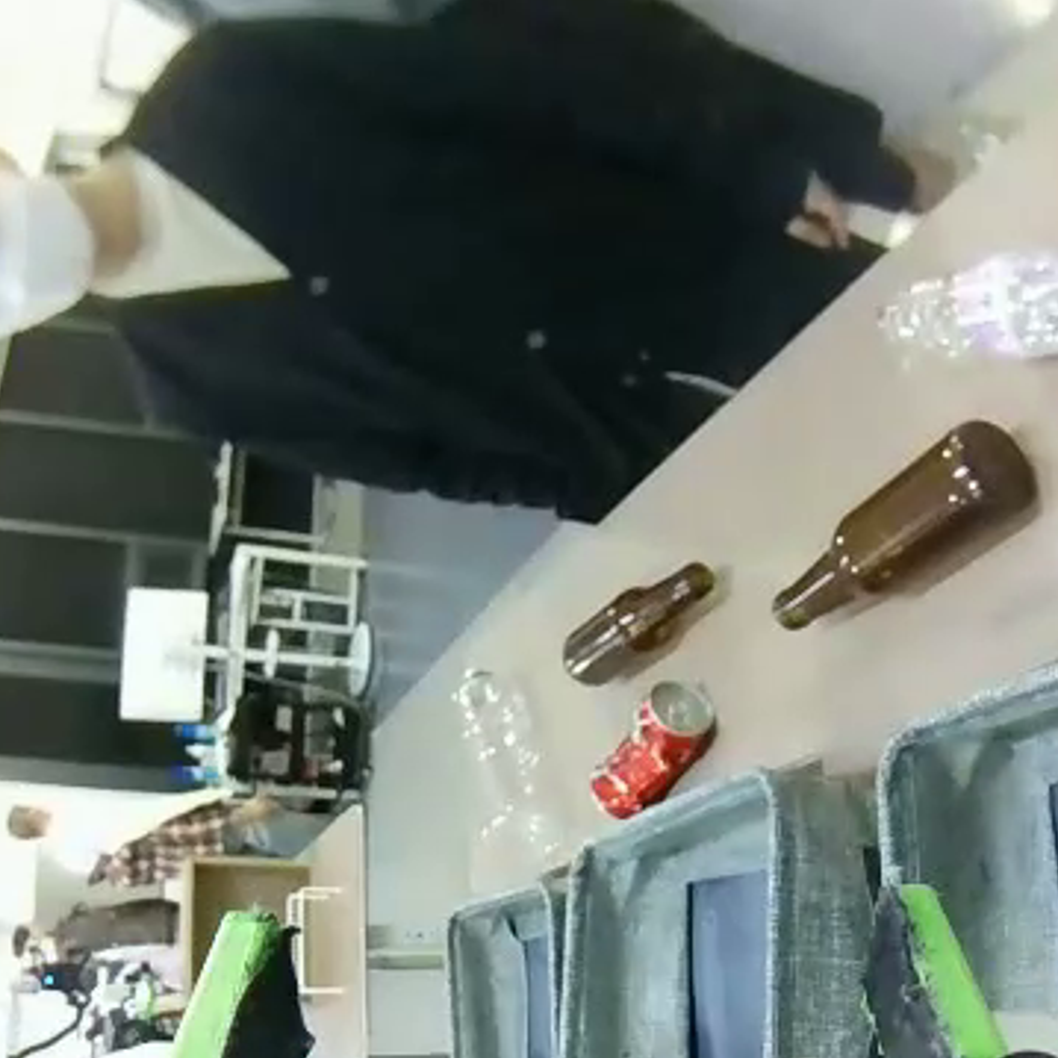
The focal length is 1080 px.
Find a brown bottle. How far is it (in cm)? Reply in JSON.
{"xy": [944, 505], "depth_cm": 51.0}
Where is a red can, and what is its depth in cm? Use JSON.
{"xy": [676, 720], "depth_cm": 78.5}
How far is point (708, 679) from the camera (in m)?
0.794
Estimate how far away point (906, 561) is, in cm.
55.4
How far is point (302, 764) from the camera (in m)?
4.668
